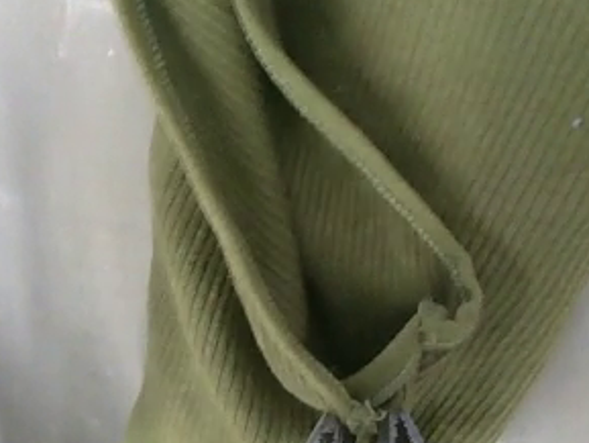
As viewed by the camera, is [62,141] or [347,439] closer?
[347,439]

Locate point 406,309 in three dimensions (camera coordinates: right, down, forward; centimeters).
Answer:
(2.1, 1.7, 14.9)

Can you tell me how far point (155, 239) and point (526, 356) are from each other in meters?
0.08

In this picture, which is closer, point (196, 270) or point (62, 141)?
point (196, 270)

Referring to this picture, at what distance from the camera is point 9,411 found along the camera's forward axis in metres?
0.22

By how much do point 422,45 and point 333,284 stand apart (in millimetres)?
47

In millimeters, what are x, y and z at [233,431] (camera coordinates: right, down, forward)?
(-12, 43, 163)

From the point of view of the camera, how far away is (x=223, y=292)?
0.512 feet

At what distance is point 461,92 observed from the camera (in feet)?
0.44

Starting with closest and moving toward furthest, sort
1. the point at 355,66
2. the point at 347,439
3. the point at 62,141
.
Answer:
1. the point at 347,439
2. the point at 355,66
3. the point at 62,141

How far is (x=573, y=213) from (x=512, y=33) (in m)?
0.03

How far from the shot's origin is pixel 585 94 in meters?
0.13

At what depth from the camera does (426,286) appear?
14.6cm

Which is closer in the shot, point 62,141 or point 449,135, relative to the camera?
point 449,135

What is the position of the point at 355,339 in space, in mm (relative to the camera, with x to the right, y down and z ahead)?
(12, 23, 154)

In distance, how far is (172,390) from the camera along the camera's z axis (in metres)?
0.18

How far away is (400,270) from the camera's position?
5.82 inches

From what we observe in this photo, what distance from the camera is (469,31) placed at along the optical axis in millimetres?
130

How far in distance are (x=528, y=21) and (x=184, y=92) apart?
0.06 meters

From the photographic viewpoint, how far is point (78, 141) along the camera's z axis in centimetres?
18.2

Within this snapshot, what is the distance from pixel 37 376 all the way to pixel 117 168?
0.07 metres

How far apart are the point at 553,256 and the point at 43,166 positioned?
4.50 inches

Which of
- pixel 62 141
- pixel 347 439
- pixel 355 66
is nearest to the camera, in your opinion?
pixel 347 439
